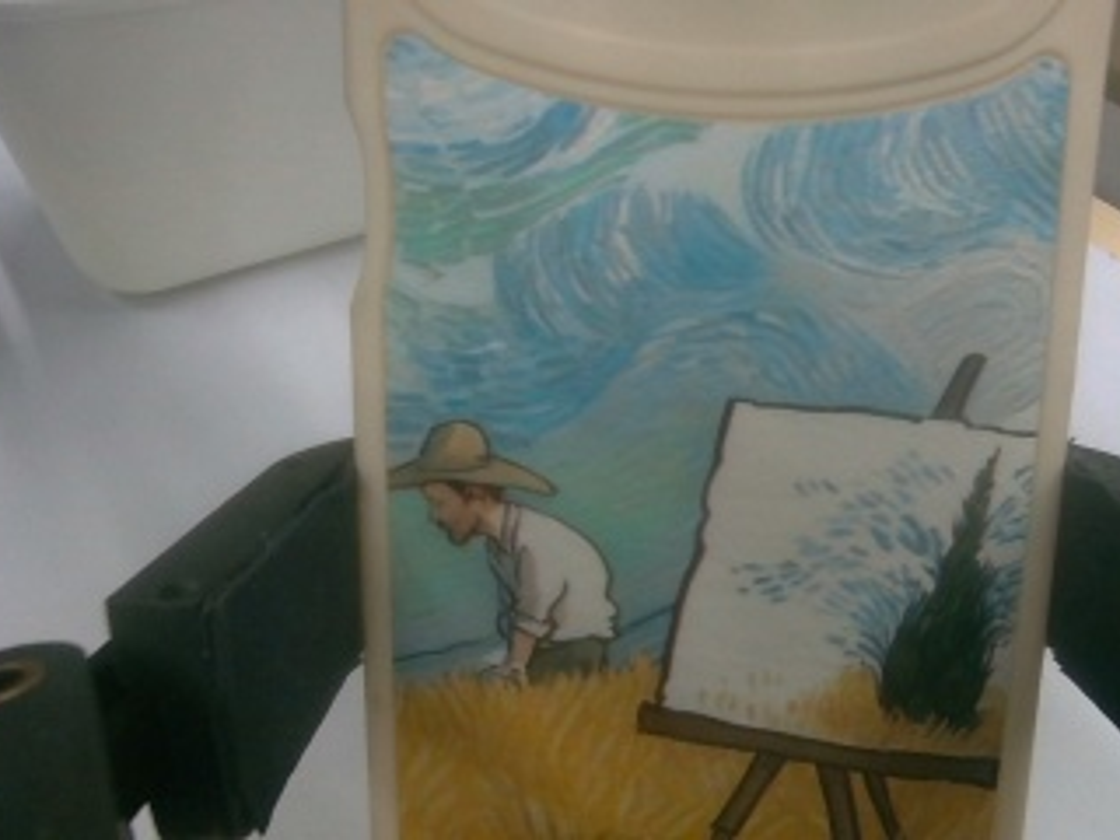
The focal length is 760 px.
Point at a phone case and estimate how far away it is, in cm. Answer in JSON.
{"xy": [719, 299], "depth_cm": 7.6}
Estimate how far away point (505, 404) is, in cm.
7.7
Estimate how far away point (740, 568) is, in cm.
7.9
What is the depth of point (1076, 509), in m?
0.080
